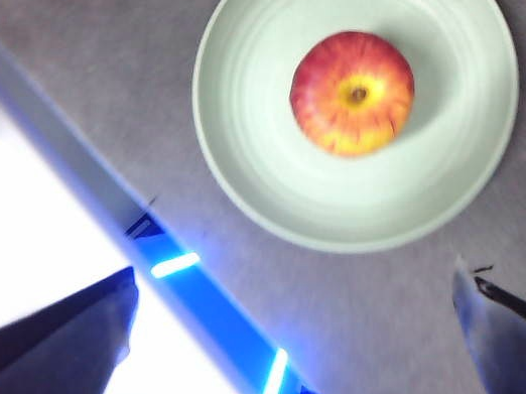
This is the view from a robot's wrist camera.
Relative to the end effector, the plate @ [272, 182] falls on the left.
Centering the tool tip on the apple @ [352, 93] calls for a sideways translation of 28 mm right.
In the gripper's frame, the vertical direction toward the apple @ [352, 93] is up.
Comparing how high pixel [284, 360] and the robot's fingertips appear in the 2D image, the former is lower.
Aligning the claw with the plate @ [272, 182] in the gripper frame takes 19 mm left and 35 mm down.
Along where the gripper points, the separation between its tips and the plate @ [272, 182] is 179 mm.
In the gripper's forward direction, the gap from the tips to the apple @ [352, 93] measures 128 mm.
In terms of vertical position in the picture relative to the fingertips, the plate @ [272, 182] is further up.
